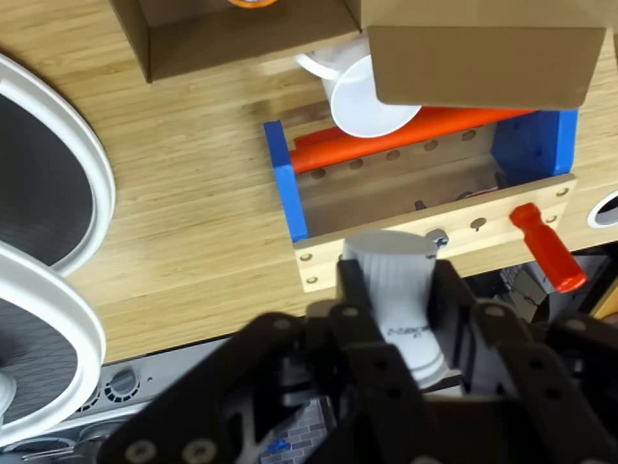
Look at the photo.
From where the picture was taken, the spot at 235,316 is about 26.8 inches away.
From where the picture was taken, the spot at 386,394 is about 3.5 inches away.
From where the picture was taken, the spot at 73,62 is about 14.1 inches away.
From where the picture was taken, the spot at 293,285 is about 25.6 inches away.
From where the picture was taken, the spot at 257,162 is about 18.6 inches away.
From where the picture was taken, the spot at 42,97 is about 13.9 inches away.
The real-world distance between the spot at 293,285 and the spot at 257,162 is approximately 9.1 inches.
